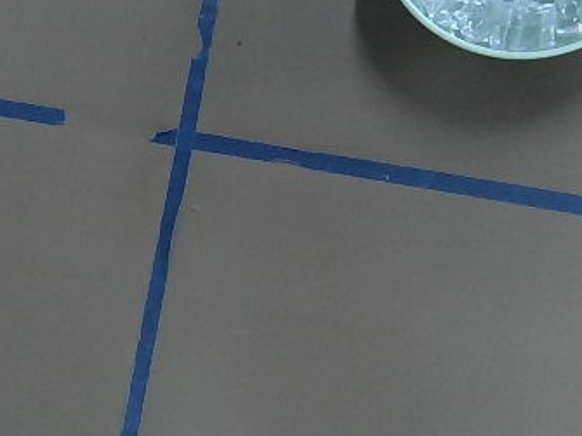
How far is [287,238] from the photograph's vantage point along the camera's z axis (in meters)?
0.43

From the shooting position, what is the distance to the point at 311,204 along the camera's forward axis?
17.06 inches

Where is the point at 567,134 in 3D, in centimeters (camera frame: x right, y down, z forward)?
(14.2, -4.3, 41.6)

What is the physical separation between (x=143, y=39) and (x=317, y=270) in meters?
0.16

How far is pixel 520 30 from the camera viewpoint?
38.3 centimetres

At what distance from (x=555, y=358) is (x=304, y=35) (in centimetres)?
21.3

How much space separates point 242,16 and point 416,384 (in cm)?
21.9

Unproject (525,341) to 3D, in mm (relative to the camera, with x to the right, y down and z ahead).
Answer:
(120, 63, 420)

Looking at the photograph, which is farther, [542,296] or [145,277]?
[145,277]

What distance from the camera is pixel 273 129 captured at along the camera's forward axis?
1.429ft

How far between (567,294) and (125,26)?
0.910 ft

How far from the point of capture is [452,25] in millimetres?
385

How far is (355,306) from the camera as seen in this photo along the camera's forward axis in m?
0.43

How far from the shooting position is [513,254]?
0.42 meters

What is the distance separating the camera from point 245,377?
0.44 meters

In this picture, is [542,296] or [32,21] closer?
[542,296]

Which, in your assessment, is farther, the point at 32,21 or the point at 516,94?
the point at 32,21

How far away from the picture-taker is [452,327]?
424mm

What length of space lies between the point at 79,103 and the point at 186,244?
10.2 centimetres

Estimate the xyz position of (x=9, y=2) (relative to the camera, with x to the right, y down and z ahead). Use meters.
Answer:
(-0.163, -0.125, 0.455)

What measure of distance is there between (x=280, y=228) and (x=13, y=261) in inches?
6.13
